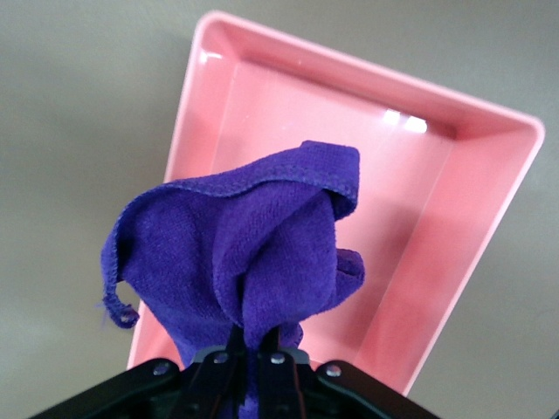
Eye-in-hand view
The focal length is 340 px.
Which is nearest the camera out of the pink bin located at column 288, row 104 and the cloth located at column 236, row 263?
The cloth sits closer.
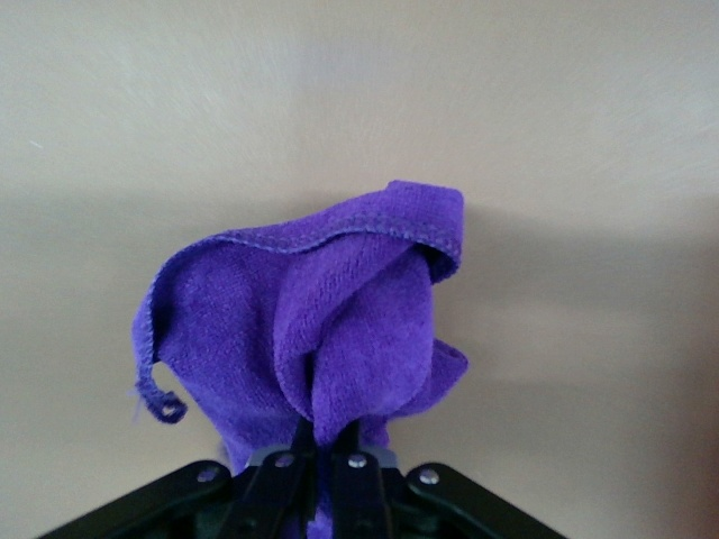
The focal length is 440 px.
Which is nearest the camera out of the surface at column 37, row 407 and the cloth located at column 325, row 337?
The cloth located at column 325, row 337 sits closer.
